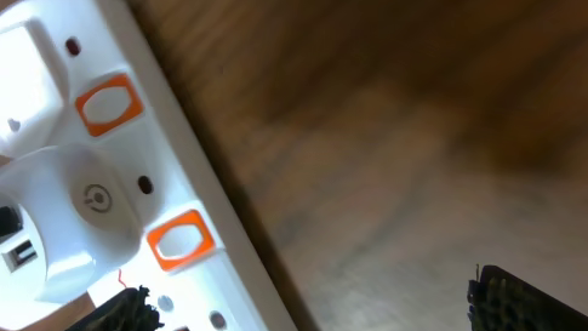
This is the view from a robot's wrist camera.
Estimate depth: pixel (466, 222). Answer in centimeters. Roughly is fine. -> Around 13 centimeters.
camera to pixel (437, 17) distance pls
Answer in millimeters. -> Close to 119 millimeters.
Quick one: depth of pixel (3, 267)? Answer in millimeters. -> 119 millimeters.
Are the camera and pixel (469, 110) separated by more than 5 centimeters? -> Yes
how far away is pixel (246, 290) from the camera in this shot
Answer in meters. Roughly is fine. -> Roughly 0.14 meters from the viewpoint.
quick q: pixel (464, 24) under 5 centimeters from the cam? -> No
